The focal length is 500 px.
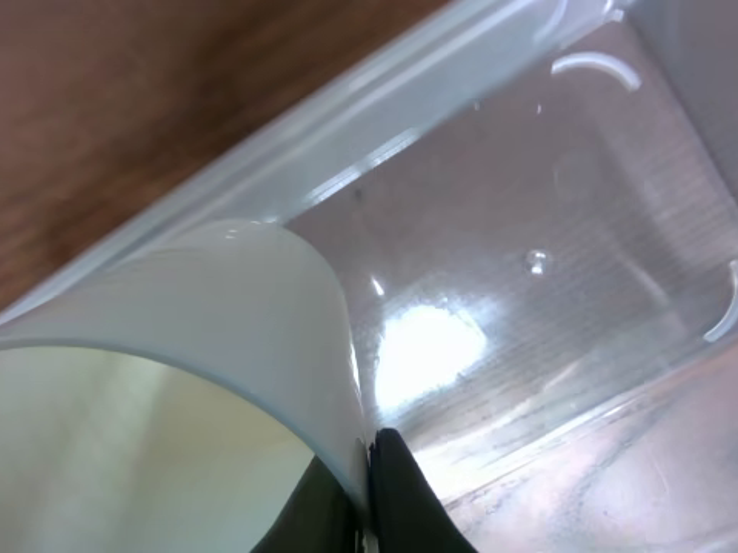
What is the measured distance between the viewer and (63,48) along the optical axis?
0.225 meters

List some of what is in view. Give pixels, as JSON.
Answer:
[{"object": "pale cup", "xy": [148, 384]}]

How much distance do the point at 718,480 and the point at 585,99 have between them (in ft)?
0.639

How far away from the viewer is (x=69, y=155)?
0.763ft

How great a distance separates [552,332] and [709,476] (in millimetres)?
108

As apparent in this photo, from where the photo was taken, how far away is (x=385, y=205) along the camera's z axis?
0.230 m

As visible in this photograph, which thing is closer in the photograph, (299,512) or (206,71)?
(299,512)

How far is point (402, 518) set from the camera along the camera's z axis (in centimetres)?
6.1

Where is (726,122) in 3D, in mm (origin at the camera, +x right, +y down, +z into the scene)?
(158, -68, 223)

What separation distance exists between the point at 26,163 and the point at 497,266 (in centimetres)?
22.9

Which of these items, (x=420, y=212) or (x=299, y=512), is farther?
(x=420, y=212)

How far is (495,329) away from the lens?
237mm

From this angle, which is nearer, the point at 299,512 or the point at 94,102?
the point at 299,512

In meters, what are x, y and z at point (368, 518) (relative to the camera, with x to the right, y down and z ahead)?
(0.000, 0.036, 0.074)

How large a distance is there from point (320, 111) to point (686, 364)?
8.17 inches

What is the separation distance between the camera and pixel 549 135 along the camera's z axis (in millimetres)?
224

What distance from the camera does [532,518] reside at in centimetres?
25.1

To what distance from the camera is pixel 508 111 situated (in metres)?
0.223
